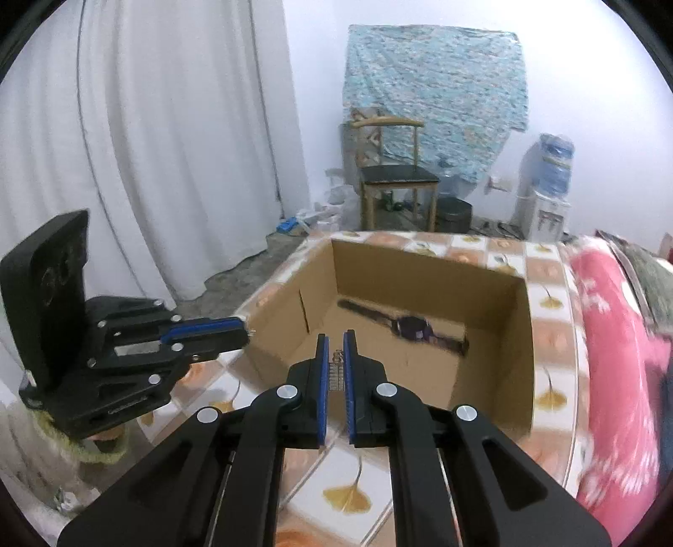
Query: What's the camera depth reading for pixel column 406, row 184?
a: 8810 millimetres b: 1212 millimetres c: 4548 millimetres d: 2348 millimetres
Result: b
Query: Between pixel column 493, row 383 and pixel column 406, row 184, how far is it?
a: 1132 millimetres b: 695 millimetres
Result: a
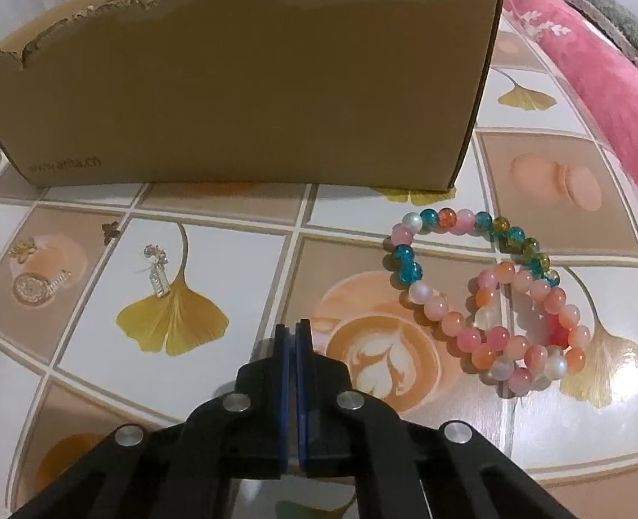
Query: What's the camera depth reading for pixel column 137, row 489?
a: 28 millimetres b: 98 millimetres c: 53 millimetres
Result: c
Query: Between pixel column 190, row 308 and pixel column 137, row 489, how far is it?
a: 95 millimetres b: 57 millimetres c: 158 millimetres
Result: a
